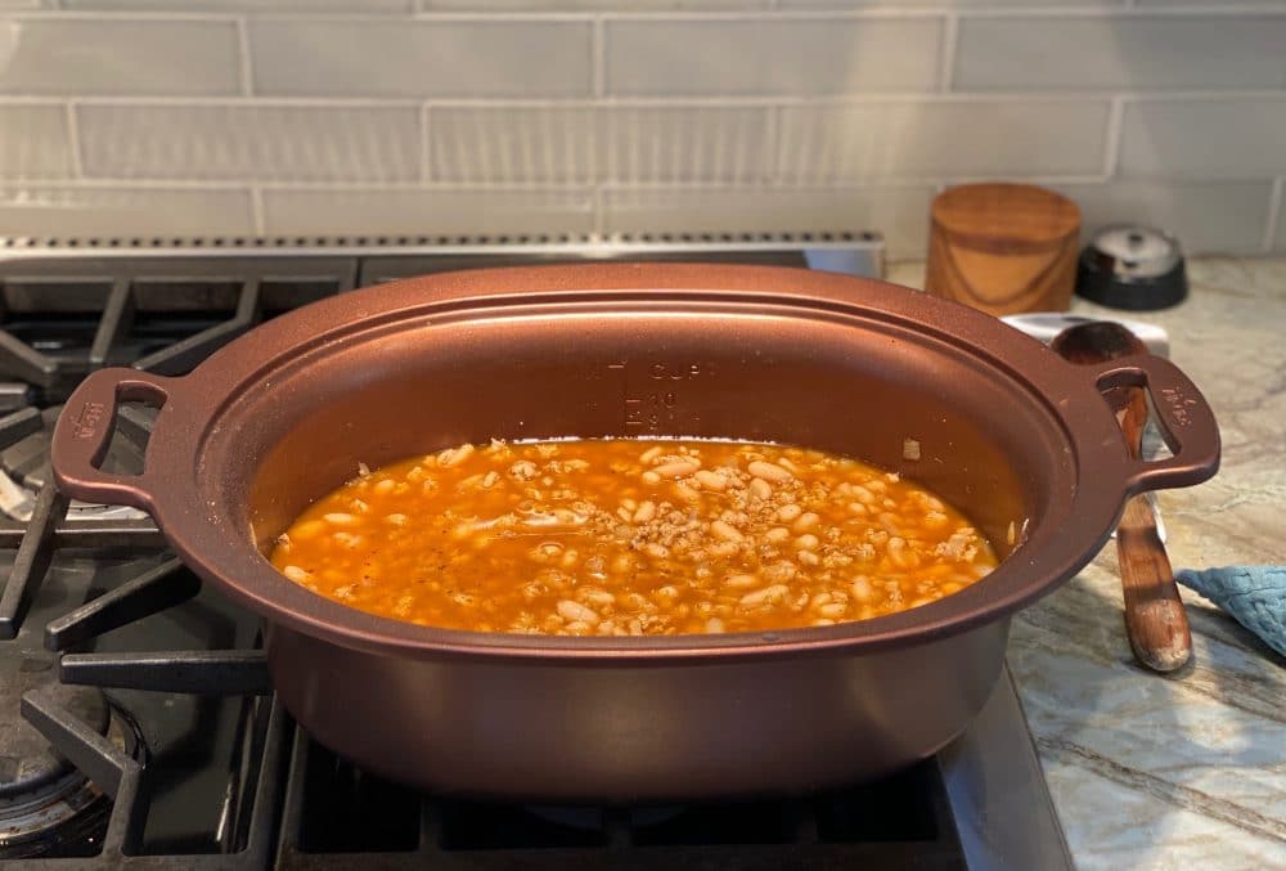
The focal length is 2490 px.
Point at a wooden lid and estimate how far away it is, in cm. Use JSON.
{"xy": [1005, 216], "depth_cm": 127.7}
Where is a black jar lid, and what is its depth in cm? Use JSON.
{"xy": [1132, 269], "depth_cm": 131.8}
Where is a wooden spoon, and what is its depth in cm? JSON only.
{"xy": [1137, 520], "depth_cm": 109.8}
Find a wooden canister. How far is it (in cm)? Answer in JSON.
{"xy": [1003, 247], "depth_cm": 125.6}
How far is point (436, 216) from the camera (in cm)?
134.6
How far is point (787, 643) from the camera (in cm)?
86.8
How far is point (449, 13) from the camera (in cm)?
128.4
